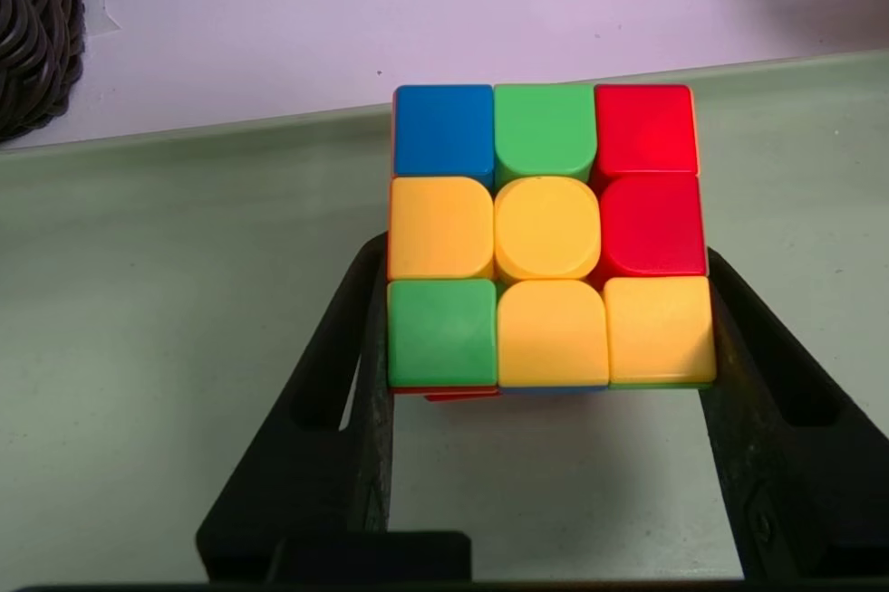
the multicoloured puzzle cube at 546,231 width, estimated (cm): 5.6
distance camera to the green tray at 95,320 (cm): 15.6
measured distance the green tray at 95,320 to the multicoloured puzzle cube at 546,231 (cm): 13.0
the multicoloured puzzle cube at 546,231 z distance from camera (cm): 10.4
